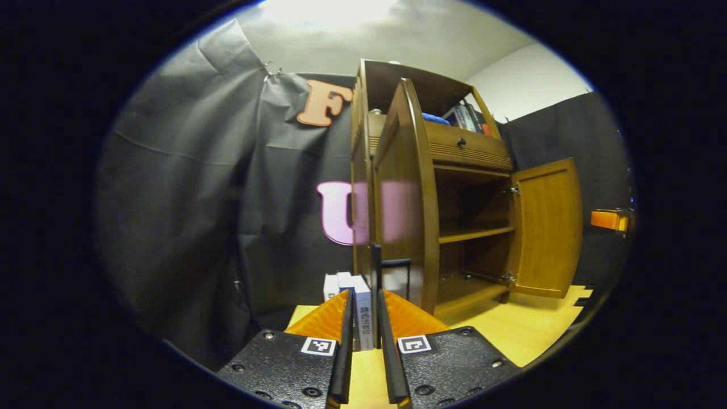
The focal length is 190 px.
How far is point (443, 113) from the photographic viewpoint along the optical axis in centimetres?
81.8

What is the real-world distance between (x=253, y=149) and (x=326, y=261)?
0.581 meters

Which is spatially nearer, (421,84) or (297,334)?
(297,334)

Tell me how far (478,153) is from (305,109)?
735 millimetres

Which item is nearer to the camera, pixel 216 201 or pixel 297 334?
pixel 297 334

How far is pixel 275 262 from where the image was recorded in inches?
23.17

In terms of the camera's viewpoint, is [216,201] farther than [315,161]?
No

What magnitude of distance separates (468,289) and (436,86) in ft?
3.459

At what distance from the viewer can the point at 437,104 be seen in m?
0.753

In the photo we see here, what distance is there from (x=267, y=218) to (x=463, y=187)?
84.2 centimetres

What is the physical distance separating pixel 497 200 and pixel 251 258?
0.941 m

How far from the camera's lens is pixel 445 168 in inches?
17.34

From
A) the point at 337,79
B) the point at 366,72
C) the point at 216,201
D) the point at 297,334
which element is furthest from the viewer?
the point at 337,79

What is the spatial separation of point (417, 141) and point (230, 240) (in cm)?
56.9

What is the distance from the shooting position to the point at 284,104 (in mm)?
649

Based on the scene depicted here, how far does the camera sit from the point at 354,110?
644 mm

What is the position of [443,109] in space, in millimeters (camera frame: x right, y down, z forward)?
(449, -610, 791)

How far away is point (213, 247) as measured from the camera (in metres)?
0.363

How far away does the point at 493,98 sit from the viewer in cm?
115.6

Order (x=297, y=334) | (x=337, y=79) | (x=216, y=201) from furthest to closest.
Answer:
(x=337, y=79) → (x=216, y=201) → (x=297, y=334)

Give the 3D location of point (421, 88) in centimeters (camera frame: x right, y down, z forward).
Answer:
(28.0, -63.7, 64.7)

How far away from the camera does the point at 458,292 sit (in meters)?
0.608

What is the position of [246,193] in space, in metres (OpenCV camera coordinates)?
(-0.382, -0.053, 0.514)
